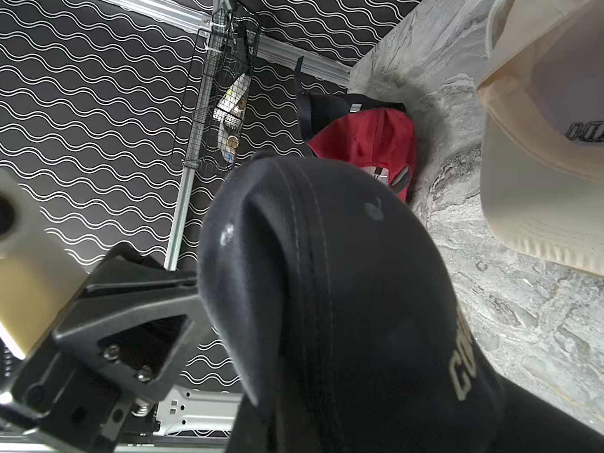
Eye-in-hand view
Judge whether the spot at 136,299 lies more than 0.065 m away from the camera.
yep
